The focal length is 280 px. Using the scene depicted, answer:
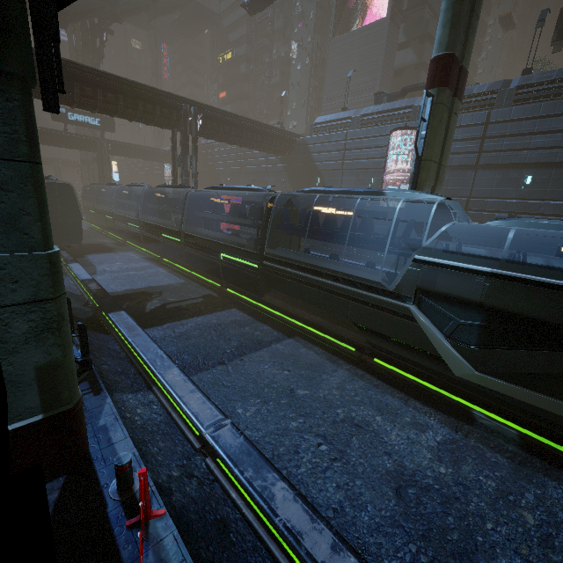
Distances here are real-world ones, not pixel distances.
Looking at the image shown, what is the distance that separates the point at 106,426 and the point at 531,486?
9215 millimetres

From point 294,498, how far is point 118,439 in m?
3.42

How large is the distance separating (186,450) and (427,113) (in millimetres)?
13570

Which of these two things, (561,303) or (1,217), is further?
(561,303)

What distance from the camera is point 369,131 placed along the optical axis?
86.7ft

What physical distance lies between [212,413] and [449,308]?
6.68 m

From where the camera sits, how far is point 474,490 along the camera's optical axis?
604 centimetres

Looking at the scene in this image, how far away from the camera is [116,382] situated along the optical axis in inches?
312

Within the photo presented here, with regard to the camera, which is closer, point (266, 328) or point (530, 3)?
point (266, 328)

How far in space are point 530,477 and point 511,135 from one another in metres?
21.9

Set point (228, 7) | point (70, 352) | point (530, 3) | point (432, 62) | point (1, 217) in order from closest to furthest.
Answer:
point (1, 217) < point (70, 352) < point (432, 62) < point (228, 7) < point (530, 3)

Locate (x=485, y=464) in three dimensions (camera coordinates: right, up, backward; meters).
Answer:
(4.84, -4.36, -6.69)

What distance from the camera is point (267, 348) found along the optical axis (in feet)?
36.7

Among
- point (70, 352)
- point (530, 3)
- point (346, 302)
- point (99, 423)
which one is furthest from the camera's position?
point (530, 3)

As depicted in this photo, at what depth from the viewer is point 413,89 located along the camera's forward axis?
26.5 meters

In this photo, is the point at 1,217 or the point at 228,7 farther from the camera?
the point at 228,7

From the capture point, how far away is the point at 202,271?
17.8 meters

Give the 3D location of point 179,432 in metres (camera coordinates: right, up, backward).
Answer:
(-2.50, -3.67, -6.86)

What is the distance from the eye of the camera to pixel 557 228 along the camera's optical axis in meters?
6.61

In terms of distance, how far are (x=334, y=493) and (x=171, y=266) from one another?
2036 centimetres

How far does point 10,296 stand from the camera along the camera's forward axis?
359 cm

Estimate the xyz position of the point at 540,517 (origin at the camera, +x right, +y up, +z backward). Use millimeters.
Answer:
(5144, -4690, -5590)

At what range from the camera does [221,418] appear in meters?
6.50
